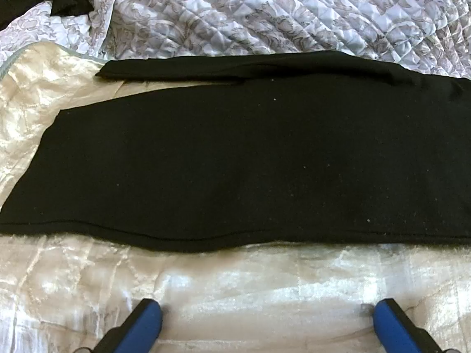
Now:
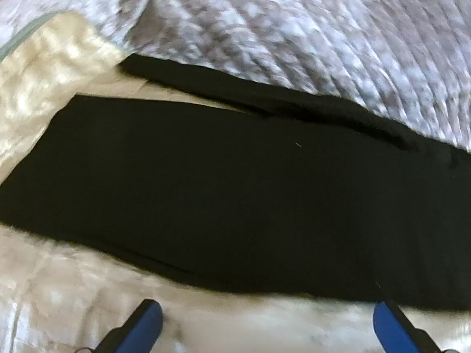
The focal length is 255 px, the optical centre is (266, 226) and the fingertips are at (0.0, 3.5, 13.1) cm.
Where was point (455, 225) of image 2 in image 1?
[465, 152]
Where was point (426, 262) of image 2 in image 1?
[434, 193]
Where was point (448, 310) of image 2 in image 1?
[470, 245]
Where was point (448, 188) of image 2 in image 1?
[453, 116]
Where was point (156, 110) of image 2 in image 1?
[135, 103]
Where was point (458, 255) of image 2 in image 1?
out of view
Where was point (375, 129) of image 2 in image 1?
[359, 69]
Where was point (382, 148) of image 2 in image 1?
[371, 87]
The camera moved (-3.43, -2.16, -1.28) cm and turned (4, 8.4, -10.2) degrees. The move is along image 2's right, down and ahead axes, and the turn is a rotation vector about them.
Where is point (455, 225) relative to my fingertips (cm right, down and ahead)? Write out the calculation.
Match in image 1: (465, 152)
Lens distortion: too large to triangulate
Estimated depth: about 20.2 cm
Right of the camera: about 18.7 cm
Down from the camera: about -0.1 cm
From the fingertips = (right, down, depth) - fingertips = (18.7, -0.1, 20.2) - (0.0, 3.5, 13.1) = (18.7, -3.6, 7.1) cm
Would closing now pinch that exact spot? no
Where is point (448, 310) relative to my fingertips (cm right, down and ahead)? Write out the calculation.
Match in image 1: (470, 245)
Lens distortion: too large to triangulate
Estimated depth: about 14.7 cm
Right of the camera: about 13.6 cm
Down from the camera: about 6.3 cm
From the fingertips = (right, down, depth) - fingertips = (13.6, 6.3, 14.7) - (0.0, 3.5, 13.1) = (13.6, 2.8, 1.6) cm
Would closing now pinch that exact spot? no
